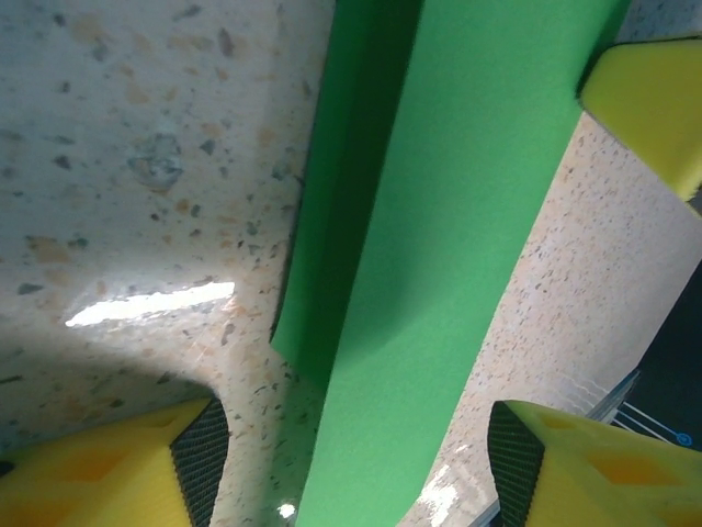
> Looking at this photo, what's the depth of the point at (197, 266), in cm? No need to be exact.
7 cm
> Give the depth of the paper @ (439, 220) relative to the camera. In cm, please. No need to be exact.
10 cm
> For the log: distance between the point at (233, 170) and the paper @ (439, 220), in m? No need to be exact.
0.05 m
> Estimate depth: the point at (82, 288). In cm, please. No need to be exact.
6 cm
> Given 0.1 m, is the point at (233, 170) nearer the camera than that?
Yes
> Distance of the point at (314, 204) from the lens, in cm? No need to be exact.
8 cm
